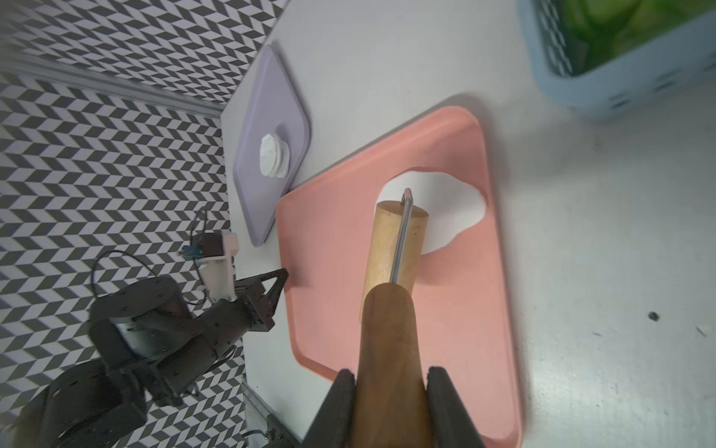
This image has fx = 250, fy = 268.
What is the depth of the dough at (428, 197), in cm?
23.8
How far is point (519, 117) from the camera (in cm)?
18.2
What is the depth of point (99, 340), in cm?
24.0
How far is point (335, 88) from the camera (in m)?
0.336
